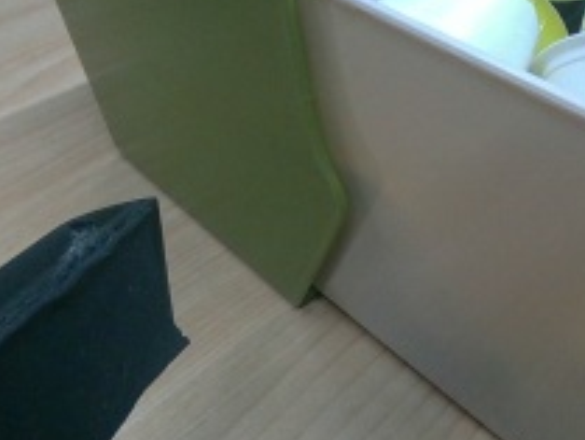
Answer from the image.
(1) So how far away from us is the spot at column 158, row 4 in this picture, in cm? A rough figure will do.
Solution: 16 cm
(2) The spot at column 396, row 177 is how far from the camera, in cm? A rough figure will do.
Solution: 12 cm
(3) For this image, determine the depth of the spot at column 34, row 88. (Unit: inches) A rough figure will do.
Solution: 13 in
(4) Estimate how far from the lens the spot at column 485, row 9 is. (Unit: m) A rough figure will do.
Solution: 0.14 m
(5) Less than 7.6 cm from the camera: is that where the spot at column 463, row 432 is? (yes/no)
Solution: No
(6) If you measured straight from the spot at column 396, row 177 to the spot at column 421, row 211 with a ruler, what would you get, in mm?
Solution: 8 mm
